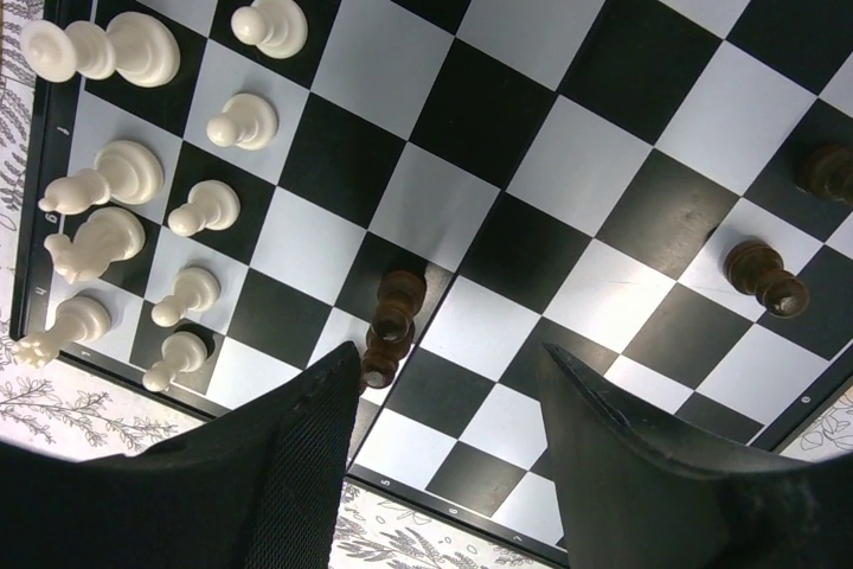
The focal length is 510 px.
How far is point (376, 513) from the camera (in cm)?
24.3
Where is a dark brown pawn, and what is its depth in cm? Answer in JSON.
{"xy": [759, 277], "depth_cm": 14.4}
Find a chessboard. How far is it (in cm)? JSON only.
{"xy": [540, 151], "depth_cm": 15.0}
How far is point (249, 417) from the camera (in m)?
0.090
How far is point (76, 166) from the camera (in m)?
0.163
